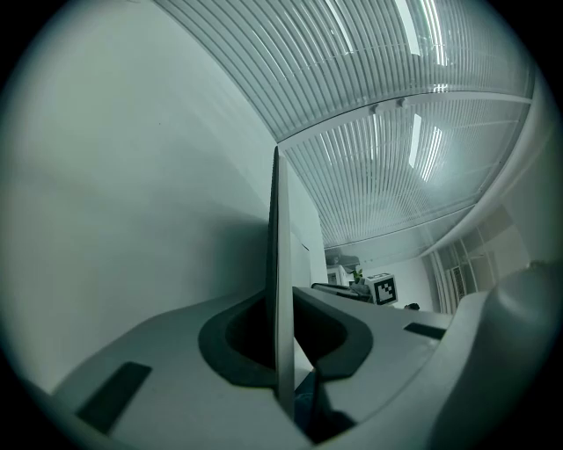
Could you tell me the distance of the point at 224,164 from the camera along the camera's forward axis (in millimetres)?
172

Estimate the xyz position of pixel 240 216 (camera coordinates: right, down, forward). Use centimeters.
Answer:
(-5.8, -1.2, 18.2)

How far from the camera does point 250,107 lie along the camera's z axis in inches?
11.15

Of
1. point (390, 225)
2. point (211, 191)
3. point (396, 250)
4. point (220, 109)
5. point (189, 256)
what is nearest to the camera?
point (189, 256)

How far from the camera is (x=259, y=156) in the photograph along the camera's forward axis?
0.897 feet

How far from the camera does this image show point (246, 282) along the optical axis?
0.529ft

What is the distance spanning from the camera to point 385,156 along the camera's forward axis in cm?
45.5

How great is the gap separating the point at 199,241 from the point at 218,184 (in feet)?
0.26

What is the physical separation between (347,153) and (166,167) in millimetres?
558

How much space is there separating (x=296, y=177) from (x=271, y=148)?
18.9 cm

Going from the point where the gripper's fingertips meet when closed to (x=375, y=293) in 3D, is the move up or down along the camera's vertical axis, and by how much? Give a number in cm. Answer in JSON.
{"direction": "down", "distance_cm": 7.9}

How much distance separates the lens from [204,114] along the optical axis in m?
0.15

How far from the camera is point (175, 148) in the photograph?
0.11 m

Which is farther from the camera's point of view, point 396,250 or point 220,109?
point 396,250

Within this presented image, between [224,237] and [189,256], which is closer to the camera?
[189,256]

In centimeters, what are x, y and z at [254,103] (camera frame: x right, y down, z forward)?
(-7.6, -34.3, 29.2)

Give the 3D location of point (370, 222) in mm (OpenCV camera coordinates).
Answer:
(760, -18, 1012)

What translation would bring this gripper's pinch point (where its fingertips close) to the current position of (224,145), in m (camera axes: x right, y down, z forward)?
(-0.096, -0.176, 0.068)

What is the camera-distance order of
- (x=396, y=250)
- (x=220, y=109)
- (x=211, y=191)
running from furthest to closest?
(x=396, y=250), (x=220, y=109), (x=211, y=191)

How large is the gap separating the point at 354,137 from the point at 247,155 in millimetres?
406

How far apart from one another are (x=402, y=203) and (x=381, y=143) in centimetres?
63.7

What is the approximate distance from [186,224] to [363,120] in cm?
55.0

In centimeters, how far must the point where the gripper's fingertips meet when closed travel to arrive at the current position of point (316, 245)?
42.7

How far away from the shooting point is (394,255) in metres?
2.07

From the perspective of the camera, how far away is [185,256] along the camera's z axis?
0.10m

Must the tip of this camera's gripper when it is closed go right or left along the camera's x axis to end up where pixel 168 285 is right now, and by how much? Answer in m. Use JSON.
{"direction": "left", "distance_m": 0.099}

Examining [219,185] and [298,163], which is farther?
[298,163]
